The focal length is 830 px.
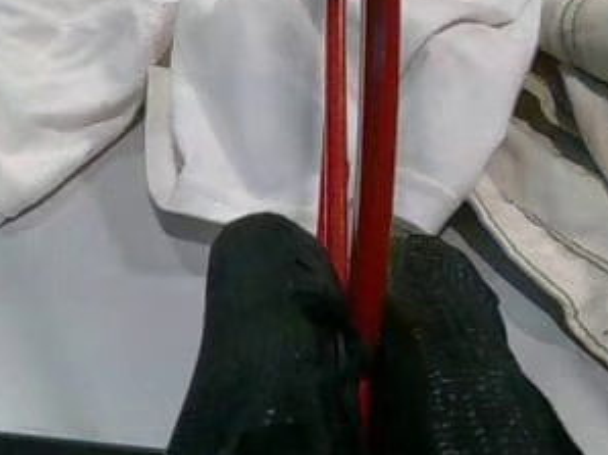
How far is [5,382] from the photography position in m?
0.22

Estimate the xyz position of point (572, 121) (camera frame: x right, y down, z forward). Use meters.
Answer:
(0.101, -0.040, 0.319)

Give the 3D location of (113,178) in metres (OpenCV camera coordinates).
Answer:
(-0.070, -0.018, 0.298)

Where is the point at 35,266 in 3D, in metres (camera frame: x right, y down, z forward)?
(-0.085, 0.012, 0.258)

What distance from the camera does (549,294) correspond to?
0.829ft

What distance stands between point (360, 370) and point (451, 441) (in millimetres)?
13

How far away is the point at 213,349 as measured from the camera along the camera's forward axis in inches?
2.76

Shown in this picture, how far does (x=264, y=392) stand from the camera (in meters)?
0.06

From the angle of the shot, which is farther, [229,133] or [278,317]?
[229,133]

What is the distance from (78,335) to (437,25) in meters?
0.15

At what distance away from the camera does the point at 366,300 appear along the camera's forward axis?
0.08 metres

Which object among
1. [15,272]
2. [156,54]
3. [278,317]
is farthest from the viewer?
[156,54]

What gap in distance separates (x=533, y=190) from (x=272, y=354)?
9.32 inches

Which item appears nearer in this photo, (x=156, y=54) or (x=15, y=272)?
(x=15, y=272)

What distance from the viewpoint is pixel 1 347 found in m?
0.23

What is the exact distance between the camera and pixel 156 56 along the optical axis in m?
0.32

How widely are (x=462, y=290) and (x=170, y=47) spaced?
26.8 centimetres

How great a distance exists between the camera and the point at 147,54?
313mm

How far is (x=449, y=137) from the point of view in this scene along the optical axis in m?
0.27

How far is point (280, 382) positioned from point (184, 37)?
0.811ft

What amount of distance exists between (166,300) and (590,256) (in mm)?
134

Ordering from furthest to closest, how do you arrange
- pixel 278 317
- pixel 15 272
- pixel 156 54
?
pixel 156 54 → pixel 15 272 → pixel 278 317

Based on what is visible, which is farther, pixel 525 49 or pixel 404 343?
pixel 525 49
